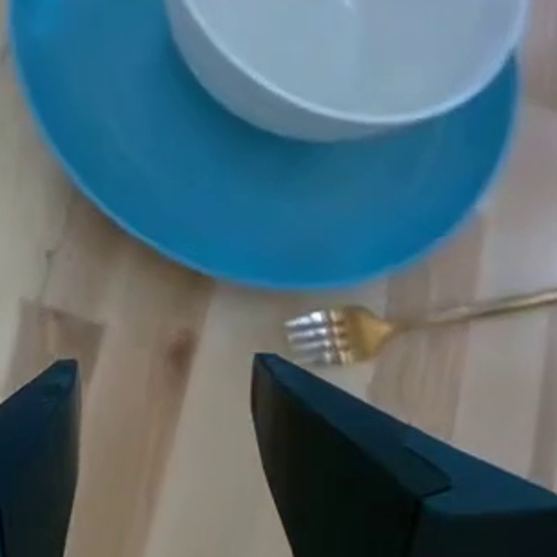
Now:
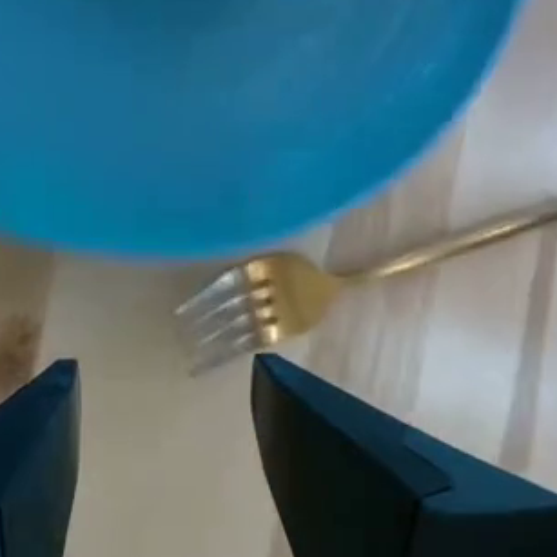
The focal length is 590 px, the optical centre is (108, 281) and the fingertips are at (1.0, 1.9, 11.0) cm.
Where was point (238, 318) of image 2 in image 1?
[323, 344]
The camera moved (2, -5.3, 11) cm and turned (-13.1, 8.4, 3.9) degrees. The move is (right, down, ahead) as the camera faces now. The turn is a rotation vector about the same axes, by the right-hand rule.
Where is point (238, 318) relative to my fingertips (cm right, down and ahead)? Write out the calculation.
Same point in image 1: (323, 344)
Lens distortion: small
With the camera's turn undone = (323, 344) rotated by (13.1, -8.4, -3.9) degrees = (229, 197)
Disparity in y = 197 - 318 = -121 px
Pixels from centre = 197 - 281 = -84 px
Depth = (focal length * move down - pixels from centre * move ahead) / disparity = (590 * (-5.3) - (-84) * 11) / (-121) = (-3127 - (-924)) / (-121) = -2203 / (-121) = 18.2 cm
Right of the camera = (x - centre x) * depth / focal length = (238 - 108) * 18.2 / 590 = 4.0 cm
Down from the camera = (y - centre y) * depth / focal length = (318 - 281) * 18.2 / 590 = 1.1 cm
From the fingertips = (right, down, depth) - fingertips = (4.0, 1.1, 18.2) - (1.0, 1.9, 11.0) = (3.0, -0.8, 7.2) cm
Between the fingers? no
